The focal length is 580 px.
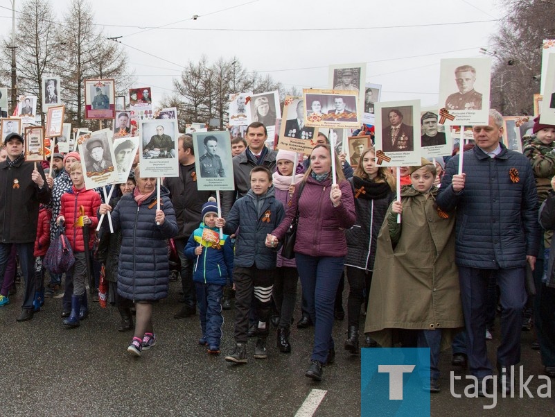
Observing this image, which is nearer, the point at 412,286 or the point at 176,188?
the point at 412,286

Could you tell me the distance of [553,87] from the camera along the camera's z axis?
4901 mm

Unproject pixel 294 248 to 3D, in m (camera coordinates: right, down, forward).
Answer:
(0.16, 0.37, 5.42)

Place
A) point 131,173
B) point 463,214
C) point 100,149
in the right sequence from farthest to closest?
point 131,173
point 100,149
point 463,214

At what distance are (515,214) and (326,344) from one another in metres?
1.93

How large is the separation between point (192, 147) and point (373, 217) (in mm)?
2640

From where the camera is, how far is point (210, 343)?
5.63 meters

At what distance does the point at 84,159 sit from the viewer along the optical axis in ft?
20.4

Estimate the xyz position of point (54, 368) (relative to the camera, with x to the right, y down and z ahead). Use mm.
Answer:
(-2028, 1455, 5177)

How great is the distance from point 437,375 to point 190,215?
11.9 ft

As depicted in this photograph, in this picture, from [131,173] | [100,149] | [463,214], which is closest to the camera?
[463,214]

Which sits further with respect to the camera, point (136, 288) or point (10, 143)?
point (10, 143)

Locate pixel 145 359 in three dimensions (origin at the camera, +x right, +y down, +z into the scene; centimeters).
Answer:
(-126, 145, 549)

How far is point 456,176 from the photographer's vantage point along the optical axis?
4691 mm

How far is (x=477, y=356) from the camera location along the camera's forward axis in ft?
16.2

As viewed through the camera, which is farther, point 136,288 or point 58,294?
point 58,294

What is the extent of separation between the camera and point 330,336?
17.2 ft

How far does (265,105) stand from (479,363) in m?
5.76

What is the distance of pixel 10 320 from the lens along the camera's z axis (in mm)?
6754

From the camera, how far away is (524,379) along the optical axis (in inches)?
202

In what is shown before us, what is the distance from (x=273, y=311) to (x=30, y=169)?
344 centimetres

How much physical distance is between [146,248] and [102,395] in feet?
5.22

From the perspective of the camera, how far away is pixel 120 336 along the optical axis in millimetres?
6244
